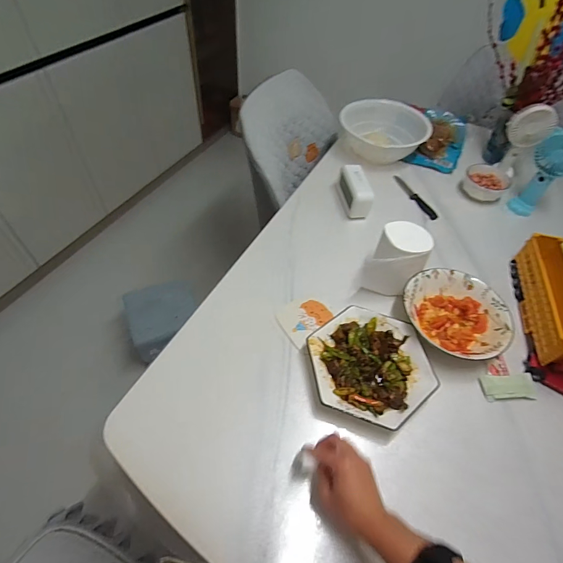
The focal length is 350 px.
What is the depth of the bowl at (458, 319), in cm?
66.6
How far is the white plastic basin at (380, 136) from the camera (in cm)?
99.8
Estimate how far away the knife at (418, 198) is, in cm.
92.4
